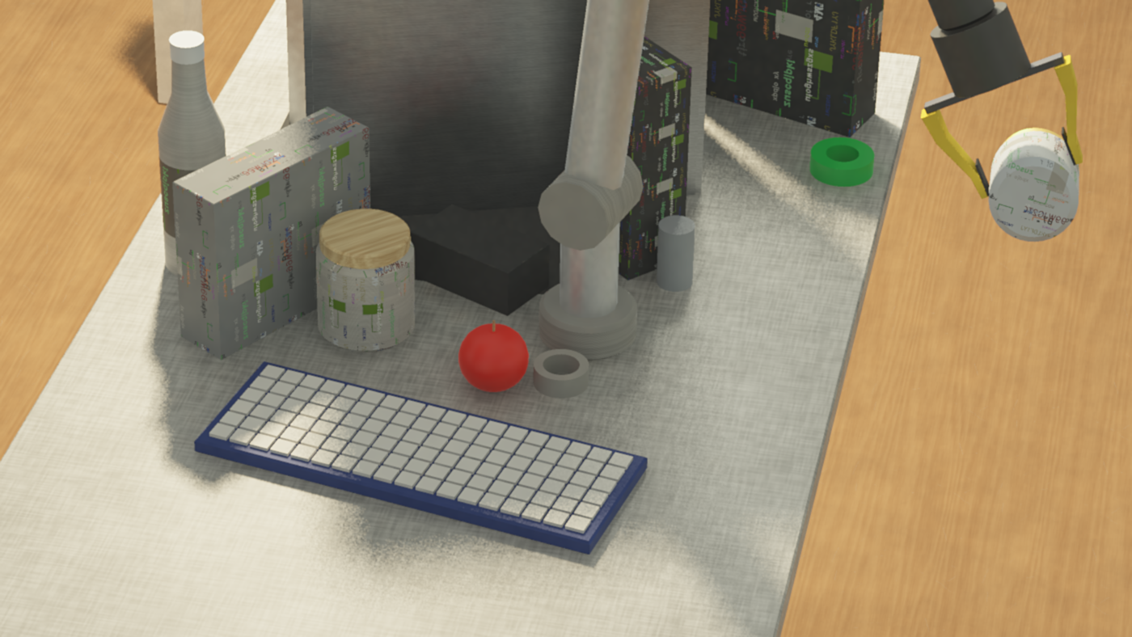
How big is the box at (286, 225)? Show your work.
Physical span: about 19.5 cm
Edge pixels: (178, 280), (369, 185)
Span in the image = sqrt((369 - 178)^2 + (280 - 185)^2) = 213 px
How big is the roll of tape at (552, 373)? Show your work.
Physical span: about 4.7 cm
Edge pixels: (534, 373), (588, 373)
Span in the image = 588 - 534 = 54 px
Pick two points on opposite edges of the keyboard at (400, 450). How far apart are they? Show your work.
Physical span: about 35.7 cm
Edge pixels: (226, 405), (620, 507)
Span in the image = sqrt((620 - 226)^2 + (507 - 405)^2) = 407 px
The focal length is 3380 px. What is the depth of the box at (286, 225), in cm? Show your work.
Depth = focal length * physical span / span in the image = 3380 * 19.5 / 213 = 309.4 cm
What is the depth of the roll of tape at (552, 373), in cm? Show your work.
Depth = focal length * physical span / span in the image = 3380 * 4.7 / 54 = 294.2 cm
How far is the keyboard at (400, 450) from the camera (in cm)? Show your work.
Depth = focal length * physical span / span in the image = 3380 * 35.7 / 407 = 296.5 cm
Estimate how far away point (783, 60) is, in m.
3.293
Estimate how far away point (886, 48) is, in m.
4.864
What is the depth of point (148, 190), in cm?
450.5
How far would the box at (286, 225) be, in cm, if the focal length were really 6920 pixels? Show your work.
Depth = focal length * physical span / span in the image = 6920 * 19.5 / 213 = 633.5 cm
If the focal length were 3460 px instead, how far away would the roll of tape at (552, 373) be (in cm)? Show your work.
Depth = focal length * physical span / span in the image = 3460 * 4.7 / 54 = 301.1 cm
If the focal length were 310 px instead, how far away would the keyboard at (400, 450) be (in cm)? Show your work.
Depth = focal length * physical span / span in the image = 310 * 35.7 / 407 = 27.2 cm
